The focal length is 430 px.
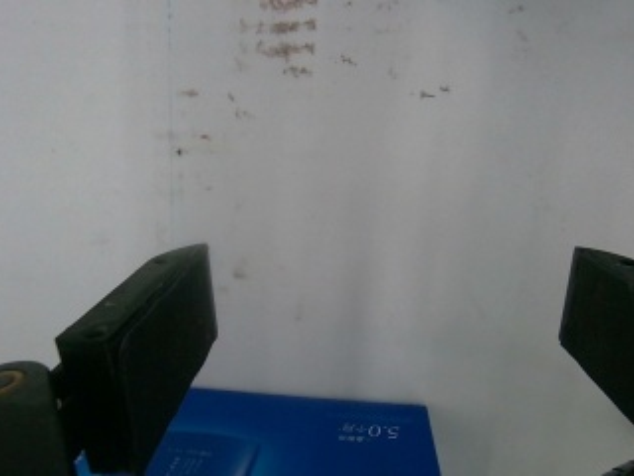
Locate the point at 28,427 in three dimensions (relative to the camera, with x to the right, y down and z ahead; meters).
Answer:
(-0.035, 0.023, 0.054)

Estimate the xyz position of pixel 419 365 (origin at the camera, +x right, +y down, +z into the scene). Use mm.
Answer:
(62, 77, 255)

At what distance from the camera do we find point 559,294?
0.780 ft

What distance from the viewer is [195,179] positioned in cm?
24.6

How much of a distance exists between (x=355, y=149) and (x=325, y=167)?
0.062 feet

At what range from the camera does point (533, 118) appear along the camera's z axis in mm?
219

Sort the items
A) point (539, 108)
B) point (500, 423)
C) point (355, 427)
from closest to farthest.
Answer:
point (539, 108)
point (355, 427)
point (500, 423)

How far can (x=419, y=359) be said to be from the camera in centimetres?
25.5

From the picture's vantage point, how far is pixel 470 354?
25.0 centimetres

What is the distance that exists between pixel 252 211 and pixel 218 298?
5.7 centimetres

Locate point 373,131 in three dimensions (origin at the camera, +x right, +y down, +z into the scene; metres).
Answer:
(0.031, -0.057, 0.230)

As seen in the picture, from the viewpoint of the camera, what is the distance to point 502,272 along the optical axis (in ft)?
0.781

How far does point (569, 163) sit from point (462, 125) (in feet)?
0.202

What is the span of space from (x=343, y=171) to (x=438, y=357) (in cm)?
12.4

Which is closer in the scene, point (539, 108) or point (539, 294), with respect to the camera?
point (539, 108)

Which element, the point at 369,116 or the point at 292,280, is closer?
the point at 369,116

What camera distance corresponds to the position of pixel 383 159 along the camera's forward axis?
23.2 cm

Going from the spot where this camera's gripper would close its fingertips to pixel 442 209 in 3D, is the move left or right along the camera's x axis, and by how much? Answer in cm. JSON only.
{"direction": "right", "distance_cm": 5.3}

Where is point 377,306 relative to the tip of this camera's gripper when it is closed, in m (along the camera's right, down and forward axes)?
(0.018, 0.032, 0.137)

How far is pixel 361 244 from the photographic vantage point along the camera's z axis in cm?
24.3

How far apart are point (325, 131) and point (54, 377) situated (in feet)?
0.623

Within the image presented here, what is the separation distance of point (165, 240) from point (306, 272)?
84 mm

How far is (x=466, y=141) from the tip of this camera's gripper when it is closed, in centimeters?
14.2

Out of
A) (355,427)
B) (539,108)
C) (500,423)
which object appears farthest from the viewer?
(500,423)

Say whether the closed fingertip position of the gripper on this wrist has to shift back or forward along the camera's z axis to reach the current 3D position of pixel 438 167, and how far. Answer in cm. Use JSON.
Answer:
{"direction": "forward", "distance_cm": 11.7}

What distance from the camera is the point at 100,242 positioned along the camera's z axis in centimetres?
26.0
